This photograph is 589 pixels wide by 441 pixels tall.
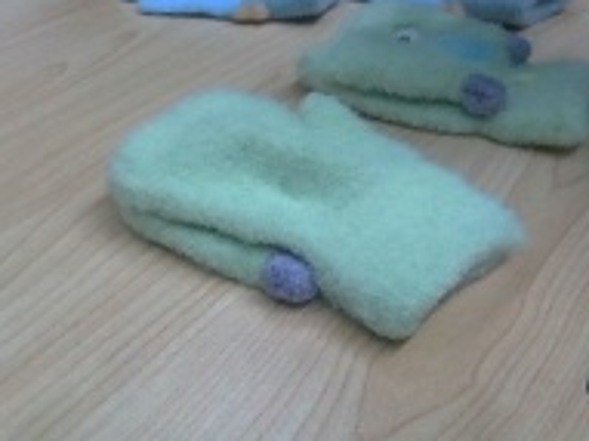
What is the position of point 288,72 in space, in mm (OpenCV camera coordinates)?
(-4, -67, 310)

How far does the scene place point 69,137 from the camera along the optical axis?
0.259 m

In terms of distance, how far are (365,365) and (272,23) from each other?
23.9 cm

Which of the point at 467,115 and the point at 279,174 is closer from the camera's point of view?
the point at 279,174

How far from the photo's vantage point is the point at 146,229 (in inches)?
8.01

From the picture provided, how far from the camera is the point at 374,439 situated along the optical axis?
0.501 feet

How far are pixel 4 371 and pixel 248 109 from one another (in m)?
0.110

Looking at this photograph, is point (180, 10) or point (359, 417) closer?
point (359, 417)

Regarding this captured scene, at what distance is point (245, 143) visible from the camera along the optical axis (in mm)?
205

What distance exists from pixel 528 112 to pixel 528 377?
118 mm

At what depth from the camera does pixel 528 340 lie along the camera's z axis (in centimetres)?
18.1

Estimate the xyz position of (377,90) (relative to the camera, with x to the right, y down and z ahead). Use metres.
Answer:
(0.031, -0.051, 0.270)

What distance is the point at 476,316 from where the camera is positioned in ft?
0.615

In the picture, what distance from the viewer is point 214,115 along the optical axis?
21.3cm

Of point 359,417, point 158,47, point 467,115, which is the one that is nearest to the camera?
point 359,417

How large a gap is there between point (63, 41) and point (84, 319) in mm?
213

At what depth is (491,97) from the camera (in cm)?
25.6

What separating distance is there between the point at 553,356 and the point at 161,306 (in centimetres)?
10.2

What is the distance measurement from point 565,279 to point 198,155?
0.366ft

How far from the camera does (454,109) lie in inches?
10.46

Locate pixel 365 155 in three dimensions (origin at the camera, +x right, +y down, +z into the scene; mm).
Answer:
(20, -19, 205)

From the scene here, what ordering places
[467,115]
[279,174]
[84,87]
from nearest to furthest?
[279,174], [467,115], [84,87]

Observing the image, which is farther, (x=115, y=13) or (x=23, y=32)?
(x=115, y=13)
